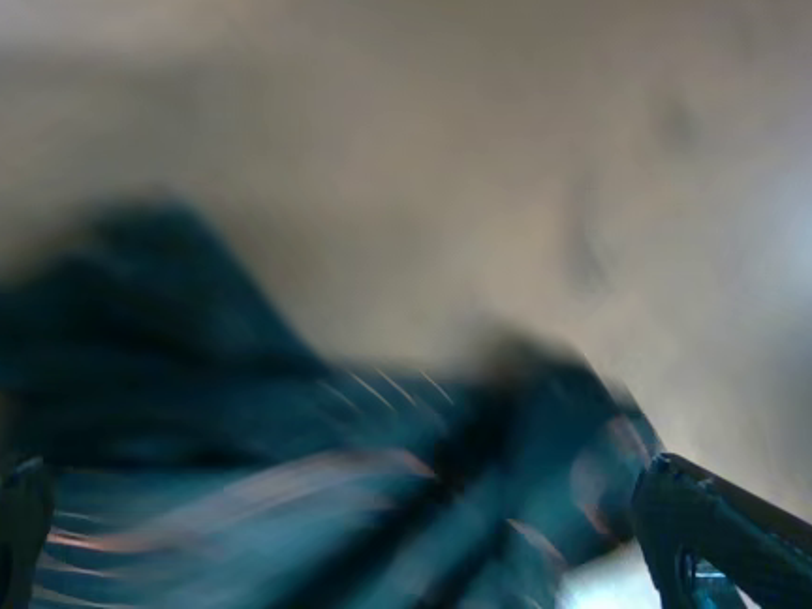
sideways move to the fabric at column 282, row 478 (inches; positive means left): 1
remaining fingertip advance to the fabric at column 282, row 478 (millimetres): 111
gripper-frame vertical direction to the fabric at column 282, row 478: down
